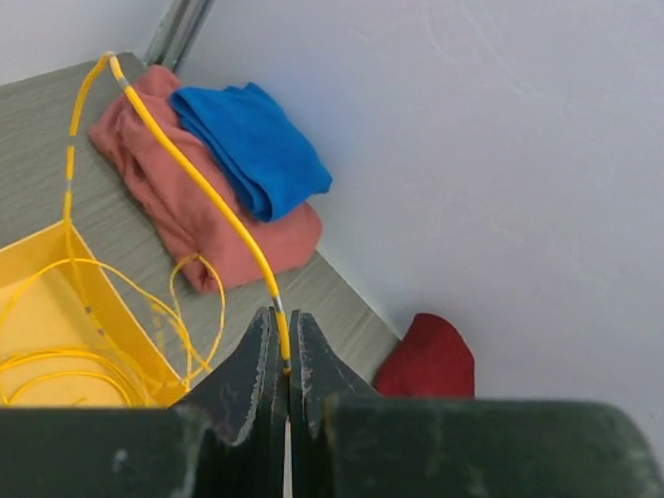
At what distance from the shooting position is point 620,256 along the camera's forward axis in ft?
1.623

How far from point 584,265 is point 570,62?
0.620 feet

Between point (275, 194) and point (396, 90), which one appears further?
point (396, 90)

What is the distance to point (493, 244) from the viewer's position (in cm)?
54.8

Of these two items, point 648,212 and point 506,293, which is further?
point 506,293

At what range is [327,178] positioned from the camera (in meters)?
0.566

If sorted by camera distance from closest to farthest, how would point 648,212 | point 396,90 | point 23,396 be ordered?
1. point 23,396
2. point 648,212
3. point 396,90

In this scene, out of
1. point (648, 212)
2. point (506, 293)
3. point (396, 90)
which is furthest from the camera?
point (506, 293)

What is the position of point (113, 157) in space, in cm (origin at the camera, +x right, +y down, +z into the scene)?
(-20.5, -8.6, 48.0)

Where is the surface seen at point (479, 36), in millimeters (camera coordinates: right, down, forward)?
(128, -184, 465)

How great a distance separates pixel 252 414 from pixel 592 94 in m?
0.461

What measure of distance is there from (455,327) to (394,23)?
1.096ft

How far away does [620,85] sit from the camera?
0.434m

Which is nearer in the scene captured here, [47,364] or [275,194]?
[47,364]

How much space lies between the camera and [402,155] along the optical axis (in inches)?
21.68

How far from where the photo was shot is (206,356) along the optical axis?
1.470 ft

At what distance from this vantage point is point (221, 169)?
1.558 feet

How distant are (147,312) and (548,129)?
383 mm

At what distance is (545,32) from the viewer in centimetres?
44.1

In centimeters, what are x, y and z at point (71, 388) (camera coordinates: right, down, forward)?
(-19.0, 10.2, 37.0)

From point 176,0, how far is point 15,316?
0.382 meters

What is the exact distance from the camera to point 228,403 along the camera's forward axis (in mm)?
78

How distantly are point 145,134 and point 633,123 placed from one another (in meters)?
0.410
